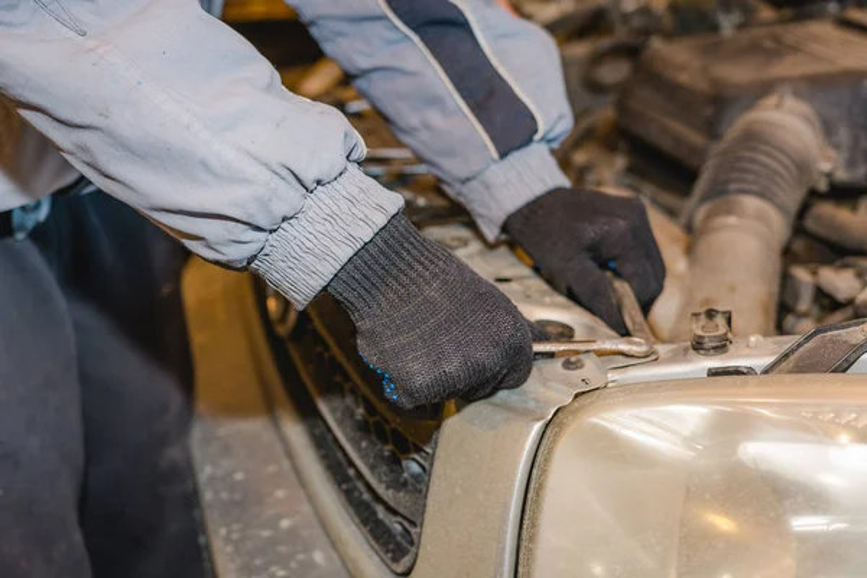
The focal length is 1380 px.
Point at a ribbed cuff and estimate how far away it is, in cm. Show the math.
Pixel: (325, 234)
Opposite edges: (272, 285), (379, 185)
Apparent span = √((379 - 272)² + (285 - 185)²) = 146 px
Real span ≈ 10.0 cm
Depth = focal length × real span / apparent span = 1380 × 10.0 / 146 = 94.5 cm
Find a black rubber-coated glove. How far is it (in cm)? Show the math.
Pixel: (432, 320)
Opposite edges: (351, 259), (516, 386)
Apparent span = √((516 - 351)² + (386 - 259)²) = 208 px
Real span ≈ 14.5 cm
Depth = focal length × real span / apparent span = 1380 × 14.5 / 208 = 96.2 cm
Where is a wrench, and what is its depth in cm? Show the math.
Pixel: (598, 347)
Opposite edges: (533, 347), (655, 348)
Apparent span = √((655 - 533)² + (348 - 347)²) = 122 px
Real span ≈ 8.6 cm
Depth = focal length × real span / apparent span = 1380 × 8.6 / 122 = 97.3 cm
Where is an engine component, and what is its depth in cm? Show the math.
Pixel: (747, 216)
Opposite edges: (684, 340), (788, 97)
Apparent span = √((788 - 684)² + (340 - 97)²) = 264 px
Real span ≈ 25.7 cm
Depth = focal length × real span / apparent span = 1380 × 25.7 / 264 = 134.3 cm
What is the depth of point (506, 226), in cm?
118.9
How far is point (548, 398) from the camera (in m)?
0.950
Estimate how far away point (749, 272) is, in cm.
124.5
